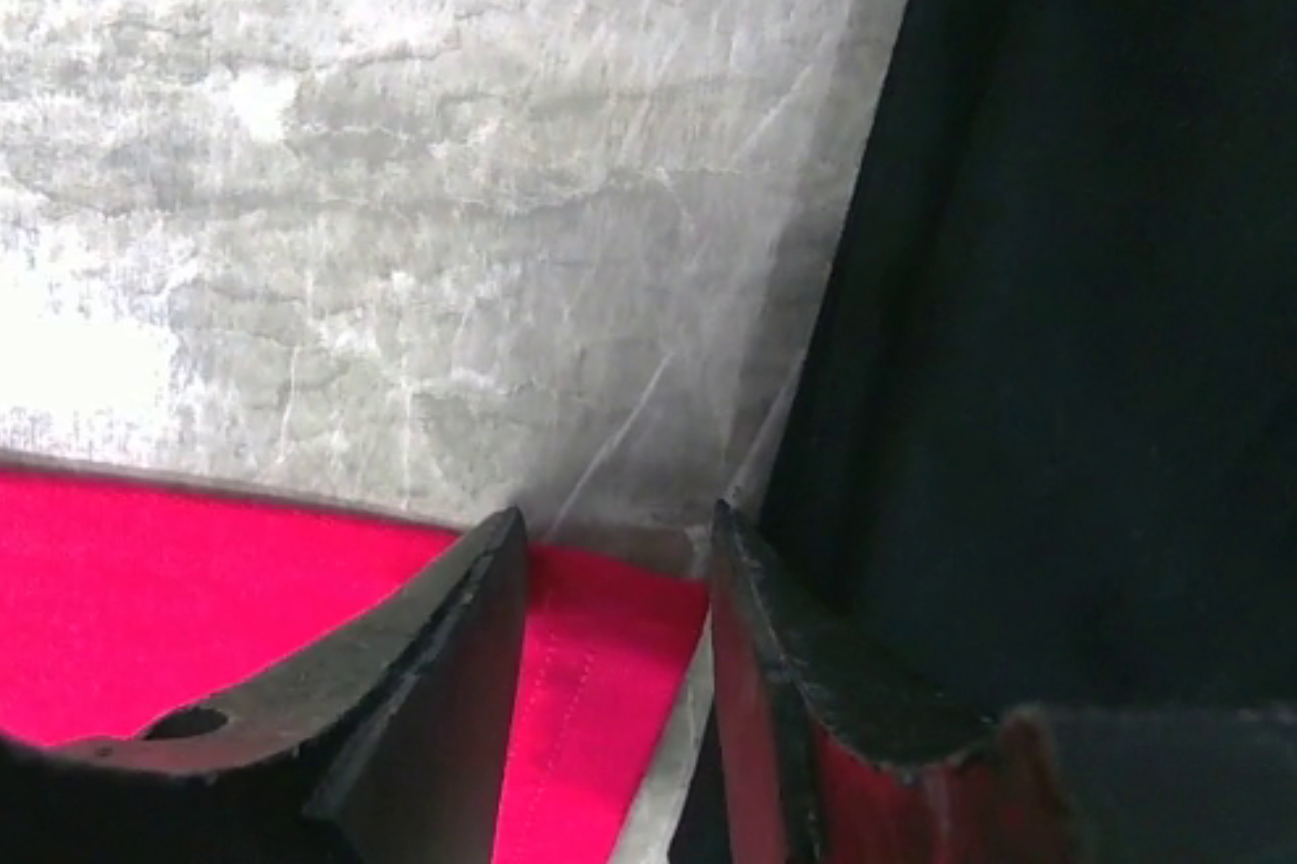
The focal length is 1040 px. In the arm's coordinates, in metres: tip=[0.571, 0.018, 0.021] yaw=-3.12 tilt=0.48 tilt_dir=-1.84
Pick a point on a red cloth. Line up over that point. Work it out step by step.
Red cloth: at (61, 607)
Going straight down, the gripper lands at: (611, 517)
Error right in the image ≈ -0.079 m
Error up in the image ≈ -0.008 m
Image right, in the arm's axes = (cos(yaw), sin(yaw)) = (cos(-3.12), sin(-3.12)) = (-1.000, -0.022)
Image up, in the arm's axes = (-sin(yaw), cos(yaw)) = (0.022, -1.000)
Move = error right × image right + error up × image up = -0.079 × (-1.000, -0.022) + (-0.008) × (0.022, -1.000) = (0.079, 0.010) m
New position = tip + move = (0.571, 0.018) + (0.079, 0.010) = (0.650, 0.028) m
Distance to move = √(0.079² + 0.010²) = 0.080 m
Lined up already (within 0.02 m)? 0.080 ≥ 0.02, so no
